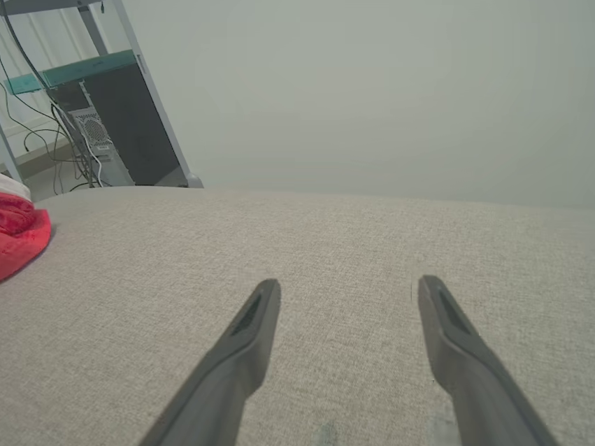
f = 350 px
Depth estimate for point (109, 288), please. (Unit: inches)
12.4 inches
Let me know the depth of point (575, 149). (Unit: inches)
16.2 inches
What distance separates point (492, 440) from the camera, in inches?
2.2 inches
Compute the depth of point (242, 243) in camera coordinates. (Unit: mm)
330 millimeters
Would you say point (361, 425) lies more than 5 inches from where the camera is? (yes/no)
yes
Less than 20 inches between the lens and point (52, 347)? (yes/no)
yes
